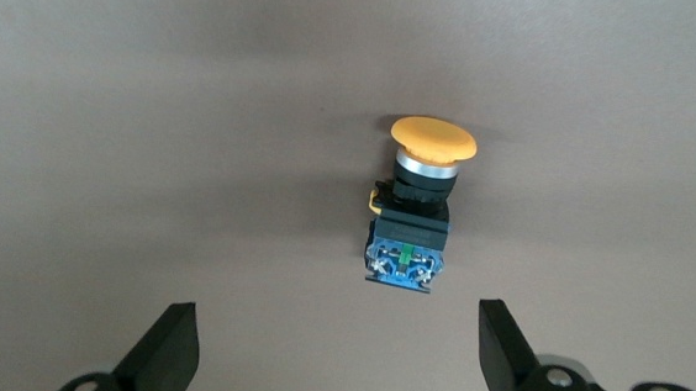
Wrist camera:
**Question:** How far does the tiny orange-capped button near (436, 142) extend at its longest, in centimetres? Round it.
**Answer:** 4 centimetres

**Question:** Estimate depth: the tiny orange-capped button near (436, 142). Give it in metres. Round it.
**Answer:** 0.21 metres

